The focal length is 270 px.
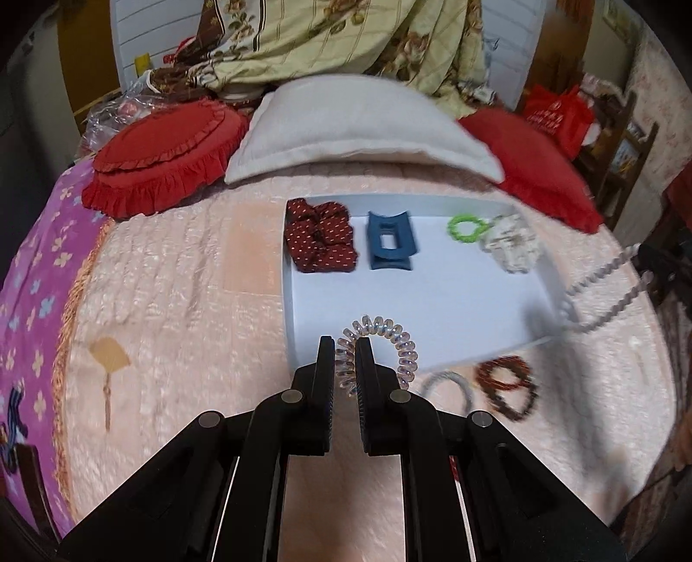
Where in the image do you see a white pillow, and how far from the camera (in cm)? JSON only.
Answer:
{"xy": [359, 126], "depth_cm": 32.4}

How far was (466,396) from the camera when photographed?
212mm

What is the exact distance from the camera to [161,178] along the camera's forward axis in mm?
291

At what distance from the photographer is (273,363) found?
220 millimetres

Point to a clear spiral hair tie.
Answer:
(395, 338)

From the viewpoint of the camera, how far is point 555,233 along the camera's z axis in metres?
0.36

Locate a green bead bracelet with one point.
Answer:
(467, 228)

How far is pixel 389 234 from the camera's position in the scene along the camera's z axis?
28.8 cm

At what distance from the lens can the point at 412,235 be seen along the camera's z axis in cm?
27.3

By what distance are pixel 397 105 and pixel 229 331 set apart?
0.38 meters

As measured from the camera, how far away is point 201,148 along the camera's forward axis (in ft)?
1.02

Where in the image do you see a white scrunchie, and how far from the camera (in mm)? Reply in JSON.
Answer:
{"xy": [510, 247], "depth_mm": 288}

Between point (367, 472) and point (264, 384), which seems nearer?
point (367, 472)

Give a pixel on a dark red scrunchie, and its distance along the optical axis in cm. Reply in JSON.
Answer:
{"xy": [320, 240], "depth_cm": 27.0}

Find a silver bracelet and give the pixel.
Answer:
(446, 385)

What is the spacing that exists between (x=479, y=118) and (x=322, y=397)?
26.27 inches

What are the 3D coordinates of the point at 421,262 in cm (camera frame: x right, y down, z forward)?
(8.9, -2.4, 29.3)

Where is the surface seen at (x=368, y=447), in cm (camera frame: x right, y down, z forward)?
(0.7, 4.5, 6.3)

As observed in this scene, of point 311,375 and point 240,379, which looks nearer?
point 311,375

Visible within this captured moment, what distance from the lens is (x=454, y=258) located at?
30.1 centimetres

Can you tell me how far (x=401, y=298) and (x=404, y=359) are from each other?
14.0 cm

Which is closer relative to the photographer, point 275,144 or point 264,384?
point 264,384

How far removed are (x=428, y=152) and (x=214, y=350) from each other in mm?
359
